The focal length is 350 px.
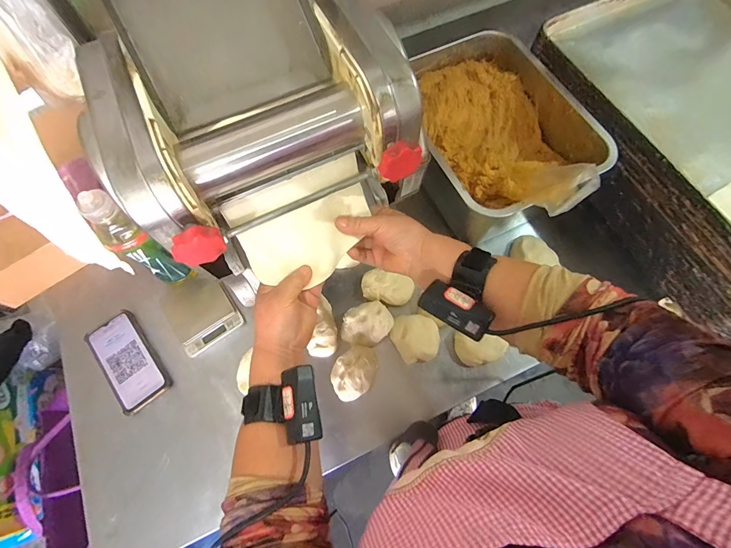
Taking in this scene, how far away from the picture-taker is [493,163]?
0.593 metres

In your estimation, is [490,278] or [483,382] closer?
[490,278]

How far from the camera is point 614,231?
0.632 metres

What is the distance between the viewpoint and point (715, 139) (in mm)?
561

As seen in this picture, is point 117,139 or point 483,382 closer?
point 117,139

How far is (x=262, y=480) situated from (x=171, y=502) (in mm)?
311

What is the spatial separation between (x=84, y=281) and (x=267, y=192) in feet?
1.515

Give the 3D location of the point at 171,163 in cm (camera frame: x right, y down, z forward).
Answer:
(-16.7, -9.5, 30.7)

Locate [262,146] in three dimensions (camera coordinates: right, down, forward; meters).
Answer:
(-0.103, -0.127, 0.356)

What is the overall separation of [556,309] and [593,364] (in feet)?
0.186

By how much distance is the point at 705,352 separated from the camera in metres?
0.247

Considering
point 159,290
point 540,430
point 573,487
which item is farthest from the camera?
point 159,290

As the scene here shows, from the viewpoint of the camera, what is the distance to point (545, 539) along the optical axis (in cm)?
20.1

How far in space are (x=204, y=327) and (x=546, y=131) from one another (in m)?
0.696

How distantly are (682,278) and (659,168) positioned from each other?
18.1 centimetres

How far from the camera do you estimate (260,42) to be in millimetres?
390

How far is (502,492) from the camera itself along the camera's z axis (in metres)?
0.242

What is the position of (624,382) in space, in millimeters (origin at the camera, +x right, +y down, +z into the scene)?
(208, 87, 283)

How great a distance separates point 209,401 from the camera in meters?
0.577

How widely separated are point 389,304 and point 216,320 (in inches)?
11.70

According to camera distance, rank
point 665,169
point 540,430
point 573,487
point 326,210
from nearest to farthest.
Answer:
point 573,487 → point 540,430 → point 326,210 → point 665,169

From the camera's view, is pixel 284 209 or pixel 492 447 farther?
pixel 284 209

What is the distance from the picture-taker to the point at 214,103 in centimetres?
38.5
